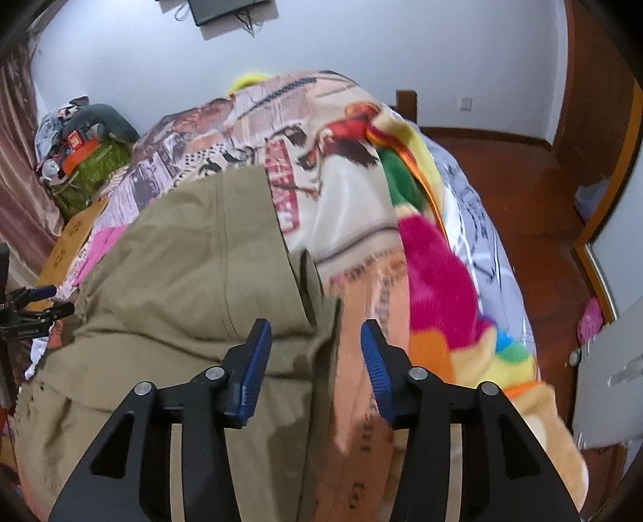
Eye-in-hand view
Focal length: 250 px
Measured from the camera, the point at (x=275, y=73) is 40.2 inches away.
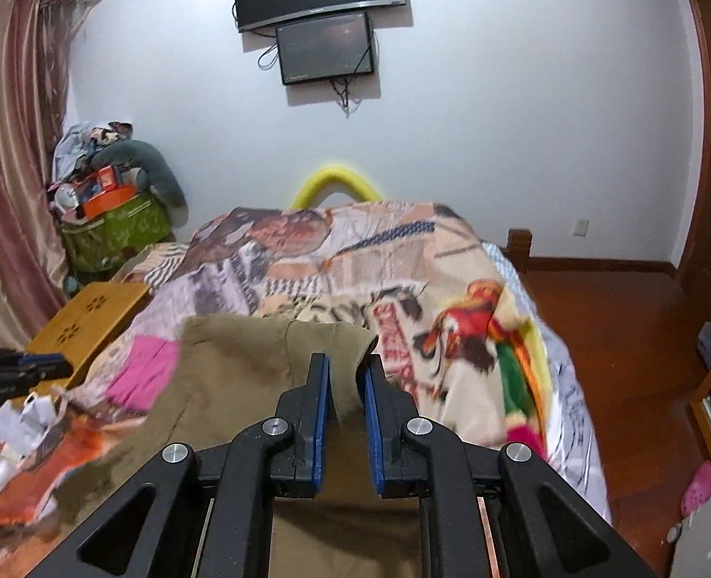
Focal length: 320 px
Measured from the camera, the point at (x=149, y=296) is 30.6 inches away.
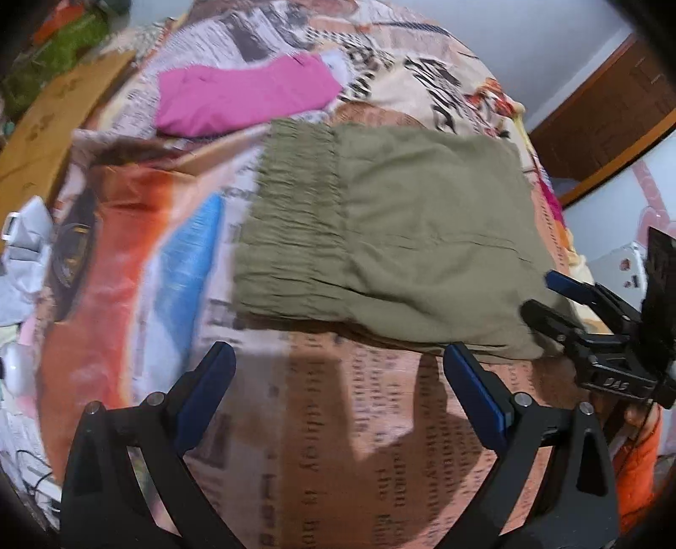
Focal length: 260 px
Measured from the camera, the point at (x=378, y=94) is 10.2 inches away.
